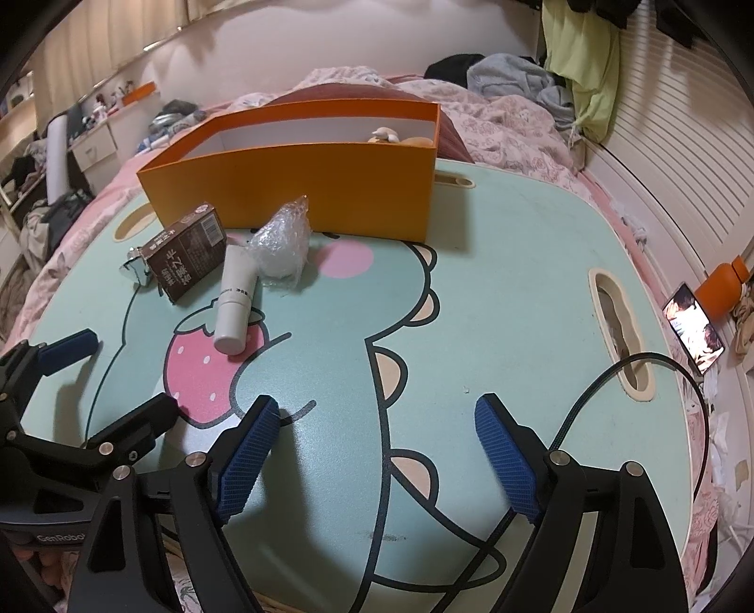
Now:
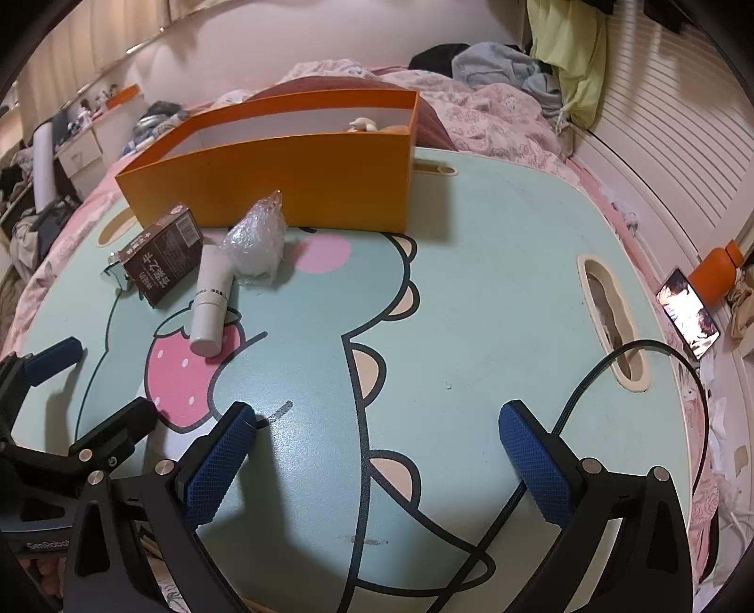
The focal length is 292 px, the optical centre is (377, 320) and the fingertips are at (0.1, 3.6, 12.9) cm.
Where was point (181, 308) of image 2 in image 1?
[203, 305]
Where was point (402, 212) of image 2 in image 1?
[424, 223]
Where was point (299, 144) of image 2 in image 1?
[323, 151]
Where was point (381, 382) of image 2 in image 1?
[402, 385]
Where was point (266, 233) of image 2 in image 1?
[294, 237]
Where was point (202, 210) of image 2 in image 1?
[226, 210]
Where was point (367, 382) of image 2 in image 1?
[389, 384]
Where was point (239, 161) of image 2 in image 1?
[266, 165]
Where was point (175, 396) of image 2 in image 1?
[195, 392]
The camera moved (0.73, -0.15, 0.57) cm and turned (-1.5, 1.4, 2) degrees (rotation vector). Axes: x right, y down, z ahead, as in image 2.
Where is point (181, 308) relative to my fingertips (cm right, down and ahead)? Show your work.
Match in image 1: (203, 305)
Lens distortion: too large to triangulate
Estimated depth ≈ 14.3 cm
Right of the camera ≈ -11.5 cm
Down from the camera ≈ -0.7 cm
Offset = (right, down, depth) − fingertips = (-11.5, -0.7, 14.3) − (0.1, 3.6, 12.9) = (-11.6, -4.3, 1.4) cm
If I closed now, would that point be between the fingertips? no
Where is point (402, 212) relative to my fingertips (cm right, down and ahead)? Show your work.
Match in image 1: (424, 223)
Lens distortion: small
With the camera's turn undone = (424, 223) rotated by (1.5, -1.4, -2) degrees = (414, 213)
Disparity in x = 414 − 402 = 12 px
Pixels from centre = 414 − 377 = 37 px
Depth = (focal length × move right − pixels from centre × move ahead) / disparity = (292 × 0.73 − 37 × 0.57) / 12 = (213.16 − 21.09) / 12 = 192.07 / 12 = 16.0 cm
Right of the camera ≈ 1.5 cm
Down from the camera ≈ -6.2 cm
Offset = (right, down, depth) − fingertips = (1.5, -6.2, 16.0) − (0.1, 3.6, 12.9) = (1.4, -9.8, 3.1) cm
If I closed now, would that point be between the fingertips? no
